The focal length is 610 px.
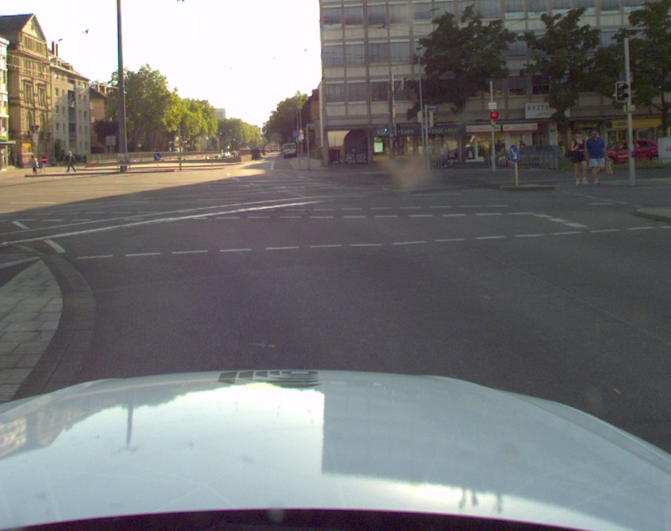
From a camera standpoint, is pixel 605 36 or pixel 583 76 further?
pixel 605 36

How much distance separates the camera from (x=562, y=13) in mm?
43040

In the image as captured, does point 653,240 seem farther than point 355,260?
Yes

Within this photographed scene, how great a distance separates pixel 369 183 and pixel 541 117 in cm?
2735

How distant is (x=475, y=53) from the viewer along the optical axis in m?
41.2

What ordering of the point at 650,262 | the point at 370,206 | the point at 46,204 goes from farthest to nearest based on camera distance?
the point at 46,204 → the point at 370,206 → the point at 650,262

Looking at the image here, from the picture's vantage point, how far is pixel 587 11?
136 feet

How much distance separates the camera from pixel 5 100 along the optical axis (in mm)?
70066

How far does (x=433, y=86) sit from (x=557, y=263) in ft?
130

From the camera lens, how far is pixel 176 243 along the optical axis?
991 cm

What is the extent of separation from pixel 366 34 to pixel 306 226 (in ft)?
130

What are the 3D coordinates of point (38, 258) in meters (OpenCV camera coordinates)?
(-4.34, -0.07, 8.62)

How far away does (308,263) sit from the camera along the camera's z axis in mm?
8280

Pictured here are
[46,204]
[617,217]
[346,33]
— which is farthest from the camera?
[346,33]

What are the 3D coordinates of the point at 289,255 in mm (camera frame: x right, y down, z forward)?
(-674, -150, 8818)

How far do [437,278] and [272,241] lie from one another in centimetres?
344

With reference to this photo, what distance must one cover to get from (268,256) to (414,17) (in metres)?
43.6

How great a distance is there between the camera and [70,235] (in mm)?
10921

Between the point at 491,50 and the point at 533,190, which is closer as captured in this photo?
the point at 533,190

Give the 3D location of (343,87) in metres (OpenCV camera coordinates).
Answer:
(0.71, -14.12, 48.22)

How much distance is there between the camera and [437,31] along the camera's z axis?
42283 millimetres

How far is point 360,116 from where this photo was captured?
48692 millimetres

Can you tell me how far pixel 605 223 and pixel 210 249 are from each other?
287 inches
